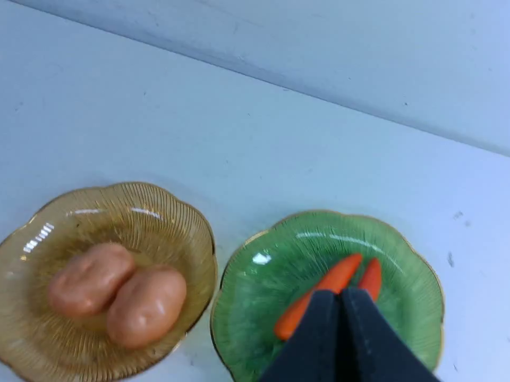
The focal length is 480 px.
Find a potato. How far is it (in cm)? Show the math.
Location: (85, 284)
Opposite edges: (71, 259), (111, 301)
Span in the image = sqrt((111 - 71)**2 + (301 - 259)**2) = 58 px
Physical span ~ 6.3 cm
Distance = focal length * physical span / span in the image = 480 * 6.3 / 58 = 52.1 cm
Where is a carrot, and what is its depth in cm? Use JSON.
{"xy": [335, 280], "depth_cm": 54.7}
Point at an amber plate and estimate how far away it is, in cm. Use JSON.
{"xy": [54, 348], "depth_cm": 51.5}
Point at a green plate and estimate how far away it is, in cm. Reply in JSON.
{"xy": [283, 260], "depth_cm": 58.2}
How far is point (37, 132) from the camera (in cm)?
69.7
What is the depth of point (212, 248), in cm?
55.8
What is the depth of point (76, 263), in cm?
51.4
